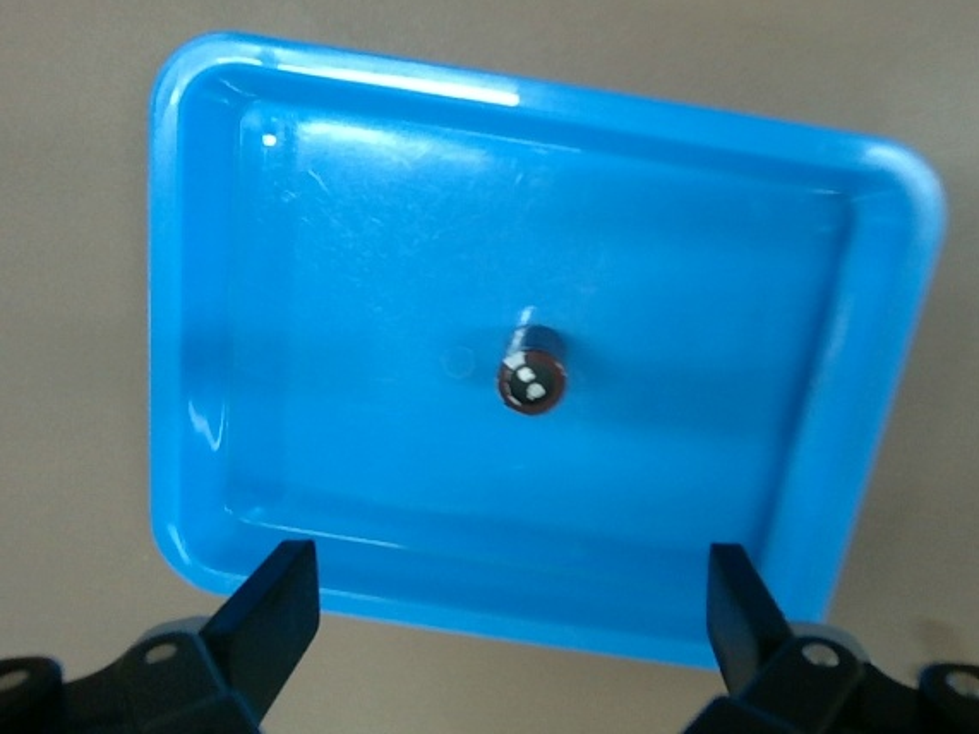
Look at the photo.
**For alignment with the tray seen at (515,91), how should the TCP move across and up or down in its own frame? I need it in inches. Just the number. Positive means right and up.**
[-0.2, 5.8]

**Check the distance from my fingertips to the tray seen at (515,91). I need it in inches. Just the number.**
7.4

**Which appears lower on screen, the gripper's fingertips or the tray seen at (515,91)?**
the gripper's fingertips

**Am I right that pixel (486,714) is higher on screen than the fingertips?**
no

